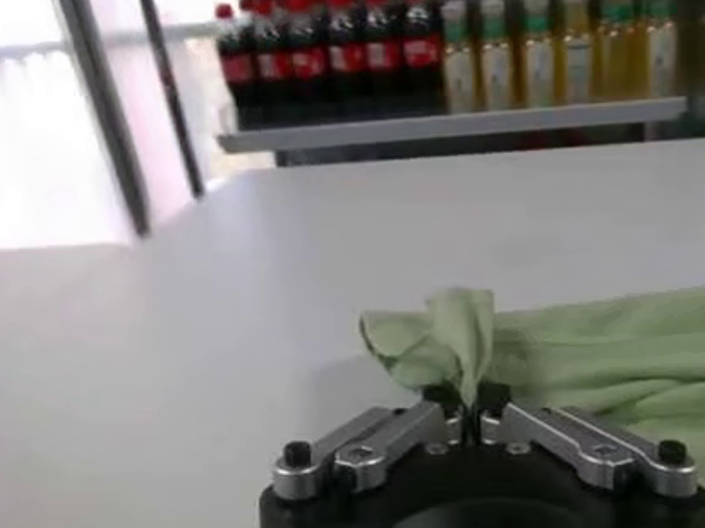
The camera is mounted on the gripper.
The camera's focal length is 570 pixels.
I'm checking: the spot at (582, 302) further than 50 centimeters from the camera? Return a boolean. False
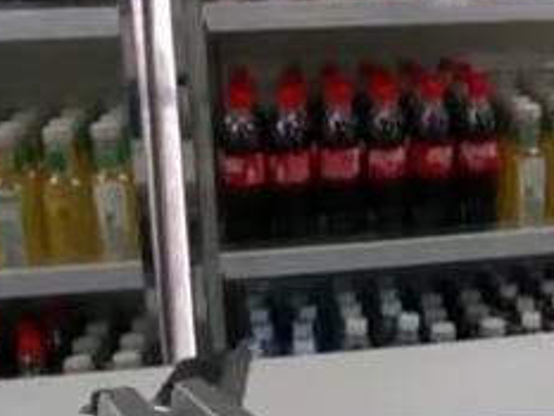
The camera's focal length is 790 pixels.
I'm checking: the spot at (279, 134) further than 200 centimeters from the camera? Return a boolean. False
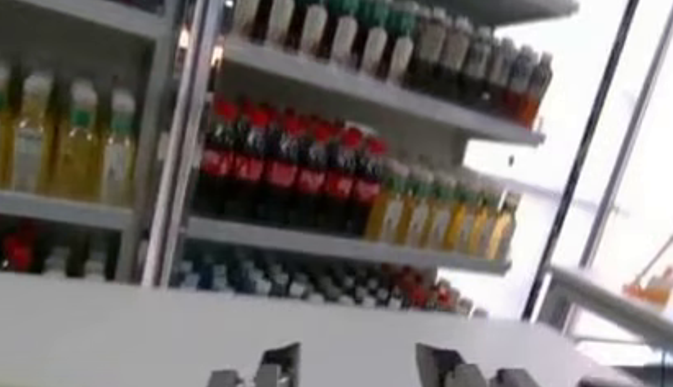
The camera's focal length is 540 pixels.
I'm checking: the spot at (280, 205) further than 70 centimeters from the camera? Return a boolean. True
